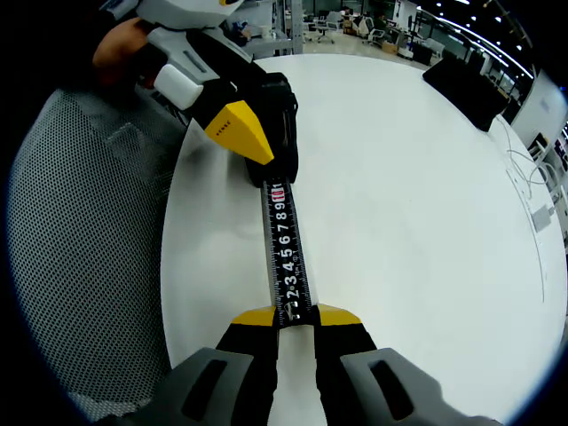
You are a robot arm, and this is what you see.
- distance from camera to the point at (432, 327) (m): 0.106
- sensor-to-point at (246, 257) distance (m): 0.143
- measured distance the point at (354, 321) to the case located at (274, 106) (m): 0.141
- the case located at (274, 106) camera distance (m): 0.116
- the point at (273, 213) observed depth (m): 0.146
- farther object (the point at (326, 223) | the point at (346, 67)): point at (346, 67)
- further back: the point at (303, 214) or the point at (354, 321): point at (303, 214)
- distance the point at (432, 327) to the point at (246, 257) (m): 0.171
